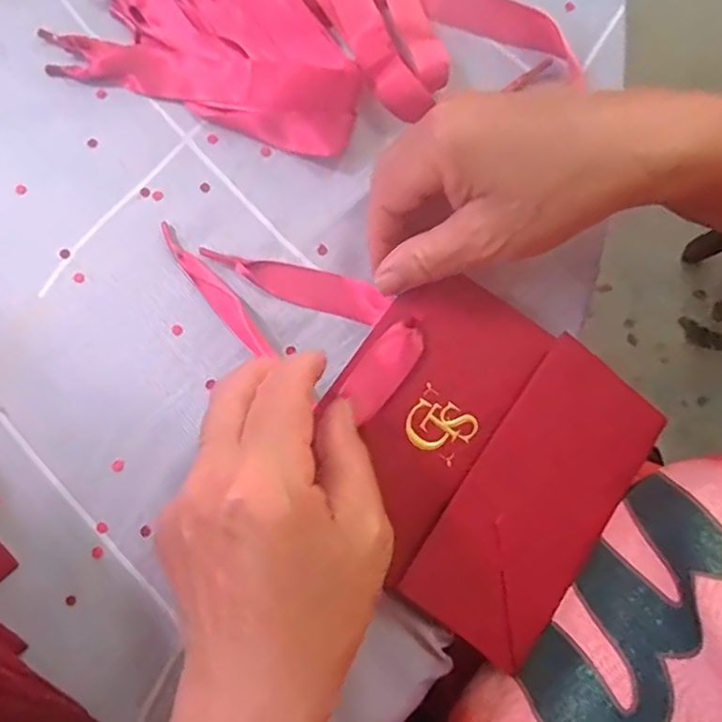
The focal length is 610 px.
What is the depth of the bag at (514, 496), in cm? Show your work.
Endpoints: (345, 368), (593, 545)
Real size ~ 13.9 cm
Size in pixels = sqrt((593 - 345)**2 + (545 - 368)**2) = 305 px
Distance from the camera = focal length * real size / size in pixels = 610 * 13.9 / 305 = 27.8 cm
